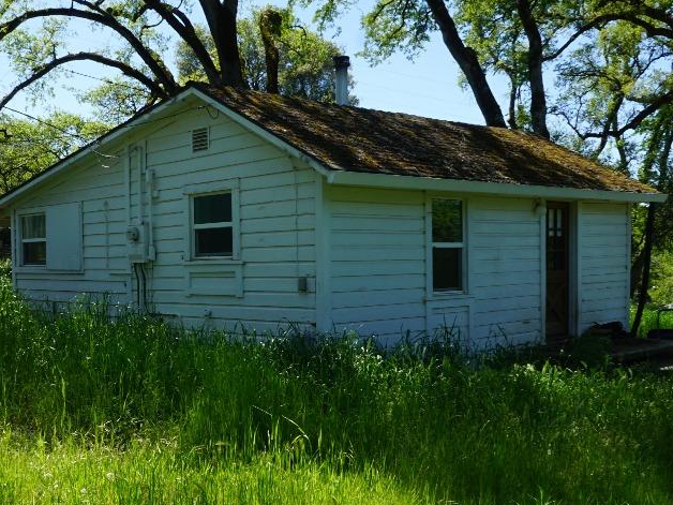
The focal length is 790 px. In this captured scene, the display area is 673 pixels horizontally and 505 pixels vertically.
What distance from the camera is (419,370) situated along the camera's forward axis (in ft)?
28.6

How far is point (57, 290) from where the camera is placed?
1433cm

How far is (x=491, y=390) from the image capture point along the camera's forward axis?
852cm

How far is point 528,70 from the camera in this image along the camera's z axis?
2429 centimetres

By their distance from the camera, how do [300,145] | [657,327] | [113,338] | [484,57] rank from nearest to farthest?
[113,338] < [300,145] < [657,327] < [484,57]

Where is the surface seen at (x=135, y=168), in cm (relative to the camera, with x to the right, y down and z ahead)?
(-336, -139, 1284)

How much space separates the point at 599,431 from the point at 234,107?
6327 millimetres

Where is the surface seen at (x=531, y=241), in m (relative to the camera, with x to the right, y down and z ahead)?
(3.16, -0.13, 14.44)

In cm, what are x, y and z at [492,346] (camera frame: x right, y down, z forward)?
(239, 155, 1331)

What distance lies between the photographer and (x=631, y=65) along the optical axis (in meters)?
30.0

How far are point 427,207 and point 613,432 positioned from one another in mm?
5277

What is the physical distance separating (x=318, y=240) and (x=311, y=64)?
32346 millimetres

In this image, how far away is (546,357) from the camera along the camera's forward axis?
513 inches

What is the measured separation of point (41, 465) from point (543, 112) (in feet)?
64.5

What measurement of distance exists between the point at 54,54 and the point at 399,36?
10.9 meters

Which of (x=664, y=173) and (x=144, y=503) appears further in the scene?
(x=664, y=173)

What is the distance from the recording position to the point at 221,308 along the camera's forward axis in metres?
11.8

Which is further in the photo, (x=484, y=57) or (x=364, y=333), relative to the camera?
(x=484, y=57)

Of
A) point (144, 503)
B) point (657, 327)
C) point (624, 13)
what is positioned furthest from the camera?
point (624, 13)

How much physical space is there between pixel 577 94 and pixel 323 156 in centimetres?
2394

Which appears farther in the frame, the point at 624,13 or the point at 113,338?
the point at 624,13

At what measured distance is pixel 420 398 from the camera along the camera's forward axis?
7.69 metres

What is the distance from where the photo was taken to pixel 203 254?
12085 mm
